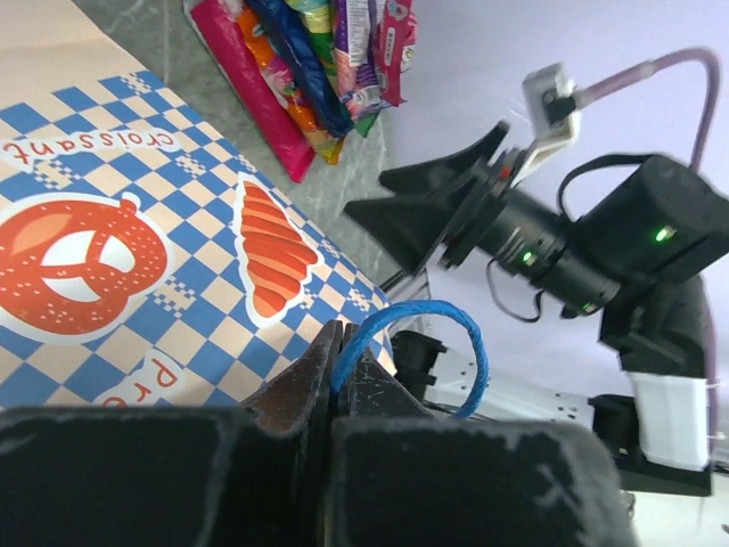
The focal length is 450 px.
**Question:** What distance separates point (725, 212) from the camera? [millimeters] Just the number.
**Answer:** 271

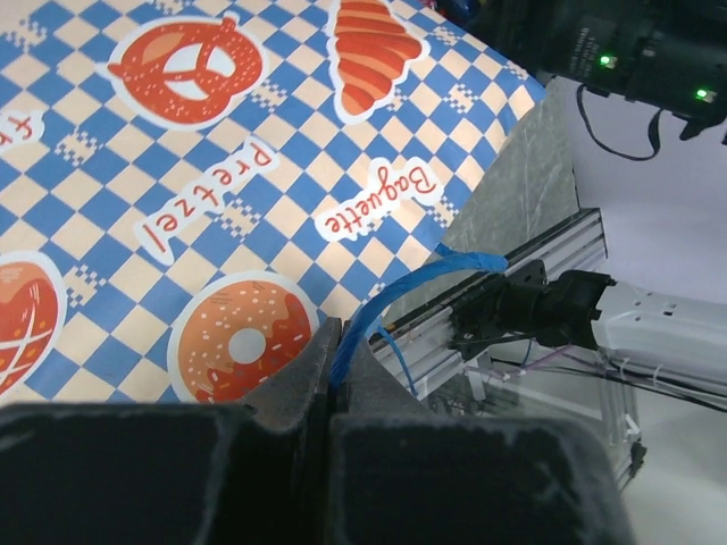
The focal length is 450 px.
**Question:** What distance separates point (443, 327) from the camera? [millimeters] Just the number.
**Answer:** 557

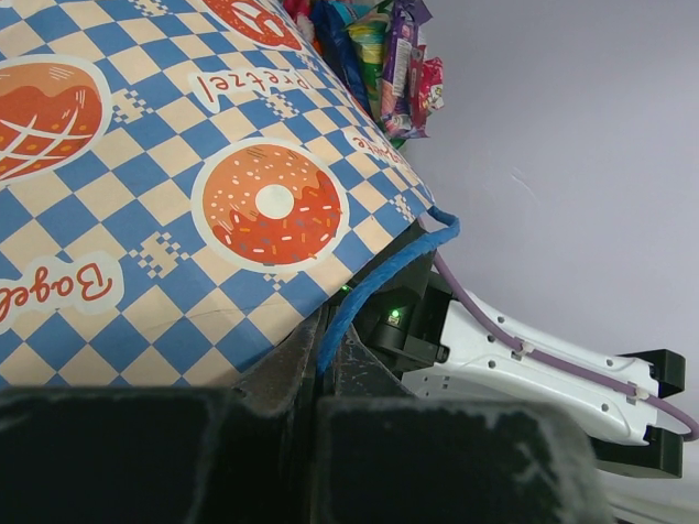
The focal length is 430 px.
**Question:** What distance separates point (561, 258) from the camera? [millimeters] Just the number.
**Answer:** 736

